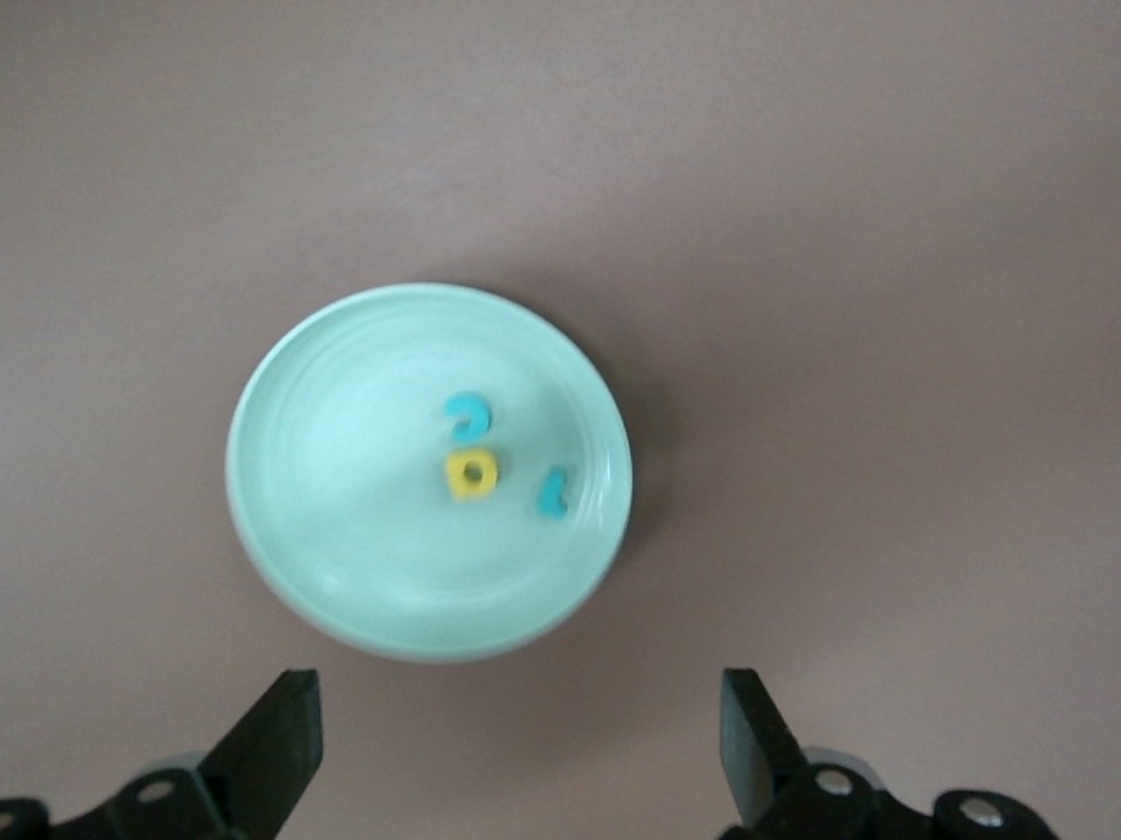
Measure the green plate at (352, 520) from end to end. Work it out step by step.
Physical span ~ 19.8 cm
Edges: (226, 472), (631, 472)
Apparent span = 631 - 226 = 405 px
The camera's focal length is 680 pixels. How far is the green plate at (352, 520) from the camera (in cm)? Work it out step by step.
Distance from the camera = focal length * physical span / apparent span = 680 * 19.8 / 405 = 33.2 cm
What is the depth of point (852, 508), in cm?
37.7
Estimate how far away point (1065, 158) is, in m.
0.33
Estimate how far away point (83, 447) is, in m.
0.35
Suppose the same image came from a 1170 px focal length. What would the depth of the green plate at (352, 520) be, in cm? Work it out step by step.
Distance from the camera = focal length * physical span / apparent span = 1170 * 19.8 / 405 = 57.2 cm
